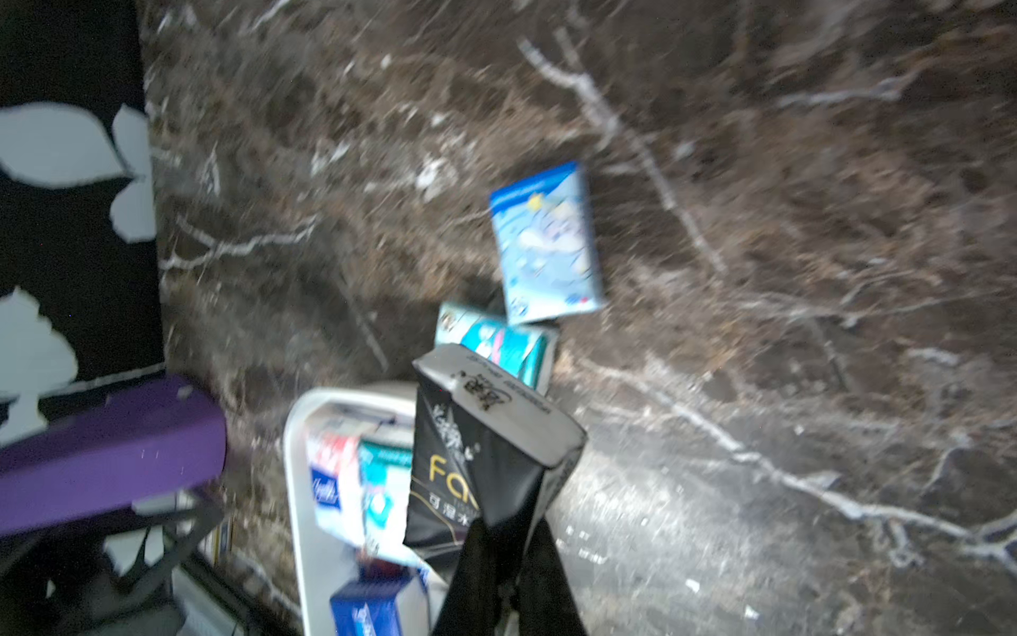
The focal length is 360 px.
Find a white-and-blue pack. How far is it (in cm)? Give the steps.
Pixel: (542, 208)
Opposite edges: (500, 250), (593, 235)
Size in pixels = sqrt((593 - 500)^2 + (250 - 235)^2) = 94 px
Real size ≈ 5.2 cm
Distance = focal length * real size / size in pixels = 360 * 5.2 / 94 = 19.9 cm
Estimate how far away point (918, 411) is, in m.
0.157
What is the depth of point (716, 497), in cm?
19.7
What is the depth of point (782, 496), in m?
0.184
